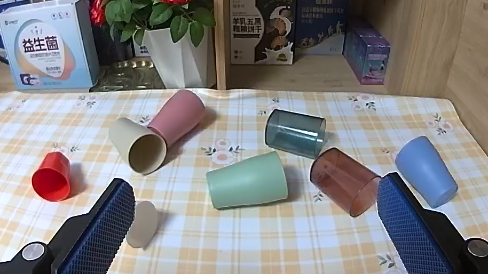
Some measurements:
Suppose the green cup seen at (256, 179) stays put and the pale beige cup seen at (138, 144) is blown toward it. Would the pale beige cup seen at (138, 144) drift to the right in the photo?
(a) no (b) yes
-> b
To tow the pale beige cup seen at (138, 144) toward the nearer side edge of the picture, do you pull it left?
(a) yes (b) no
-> a
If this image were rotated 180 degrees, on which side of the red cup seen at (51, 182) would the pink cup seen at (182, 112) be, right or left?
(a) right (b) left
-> b
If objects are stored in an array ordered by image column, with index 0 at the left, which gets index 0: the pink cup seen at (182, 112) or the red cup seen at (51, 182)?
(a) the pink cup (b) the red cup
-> b
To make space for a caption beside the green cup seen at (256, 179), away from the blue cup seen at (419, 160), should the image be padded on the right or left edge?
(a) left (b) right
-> a
